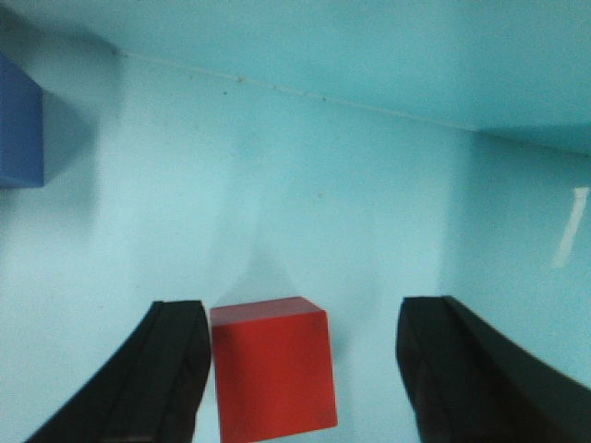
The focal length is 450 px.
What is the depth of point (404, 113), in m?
0.188
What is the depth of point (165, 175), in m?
0.172
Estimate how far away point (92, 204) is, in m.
0.166
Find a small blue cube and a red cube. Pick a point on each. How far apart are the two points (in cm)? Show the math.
Small blue cube: pixel (21, 94), depth ≈ 14.0 cm
Red cube: pixel (271, 345), depth ≈ 14.0 cm
Gap across the image ≈ 10.9 cm
Depth gap = 14.0 − 14.0 = 0.0 cm
Total distance = √(gap across the image² + depth gap²) = √(10.9² + 0.0²) = 10.9 cm
